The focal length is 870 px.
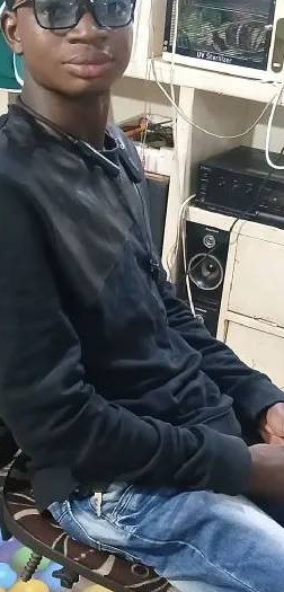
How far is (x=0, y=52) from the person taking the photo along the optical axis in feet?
6.74

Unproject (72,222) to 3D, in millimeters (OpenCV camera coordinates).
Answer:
(-80, -84, 1017)

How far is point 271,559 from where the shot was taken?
3.13ft

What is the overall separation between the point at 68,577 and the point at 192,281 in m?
1.08

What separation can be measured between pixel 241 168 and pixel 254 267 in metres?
0.23

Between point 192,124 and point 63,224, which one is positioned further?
point 192,124

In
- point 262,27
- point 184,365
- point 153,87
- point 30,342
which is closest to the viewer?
point 30,342

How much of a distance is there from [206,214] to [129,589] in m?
1.18

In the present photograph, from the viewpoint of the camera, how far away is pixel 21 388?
36.9 inches

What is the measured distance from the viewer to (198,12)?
1937mm

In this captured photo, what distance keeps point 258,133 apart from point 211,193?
35cm

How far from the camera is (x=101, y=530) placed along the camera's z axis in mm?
1028

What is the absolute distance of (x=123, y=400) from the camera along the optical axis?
1.06 metres

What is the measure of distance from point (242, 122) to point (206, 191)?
0.99 feet

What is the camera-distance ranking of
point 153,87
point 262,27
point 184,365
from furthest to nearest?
point 153,87 → point 262,27 → point 184,365

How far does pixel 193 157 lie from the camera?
2.06m

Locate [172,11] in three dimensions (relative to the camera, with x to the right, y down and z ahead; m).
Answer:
(0.07, -0.62, 1.96)

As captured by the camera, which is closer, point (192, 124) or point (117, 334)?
point (117, 334)

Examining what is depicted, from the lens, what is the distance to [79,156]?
107 cm

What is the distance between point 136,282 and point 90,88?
0.24 m

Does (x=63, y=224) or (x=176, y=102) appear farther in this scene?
(x=176, y=102)

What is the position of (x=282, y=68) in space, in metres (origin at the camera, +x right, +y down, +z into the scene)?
(0.29, -0.48, 1.88)

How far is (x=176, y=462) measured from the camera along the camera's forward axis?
0.99m
